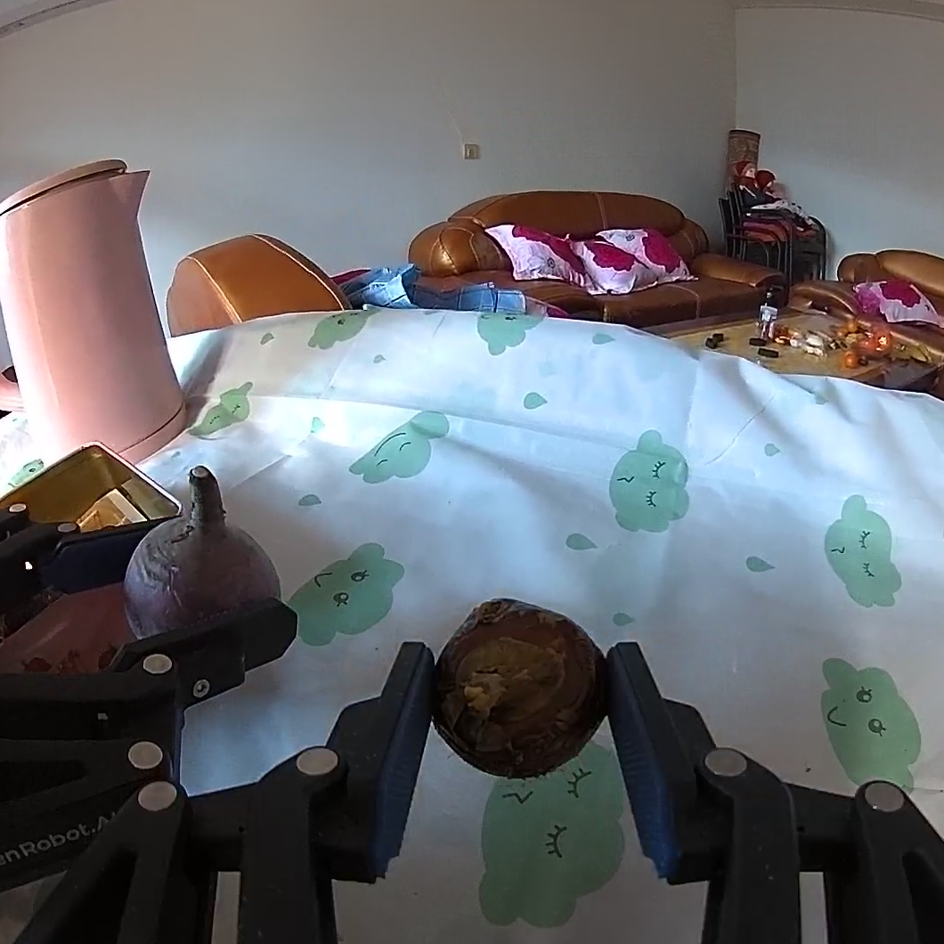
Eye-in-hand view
1. As a diptych made by cutting this image in two, which panel shows the pink kettle, left or right? Answer in JSON.
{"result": "left"}
2. Drawing a vertical divider line midway between the pink kettle and the small brown fruit seen at (519,687), which side of it is the small brown fruit seen at (519,687) on, left or right? Answer in JSON.
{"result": "right"}
3. In top-left-origin pixel coordinates, is the y of the small brown fruit seen at (519,687) minus the y of the pink kettle positive or negative? Answer in JSON.
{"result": "positive"}
4. In a depth image where larger numbers mean farther from the camera, which would have the smaller value, the pink kettle or the small brown fruit seen at (519,687)? Answer in JSON.
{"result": "the small brown fruit"}
5. If the image is revealed gradually from the bottom up, which of the small brown fruit seen at (519,687) or the pink kettle appears last? Answer in JSON.
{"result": "the pink kettle"}
6. If someone said the small brown fruit seen at (519,687) is farther from the camera than the pink kettle, would they be wrong or right? Answer in JSON.
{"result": "wrong"}
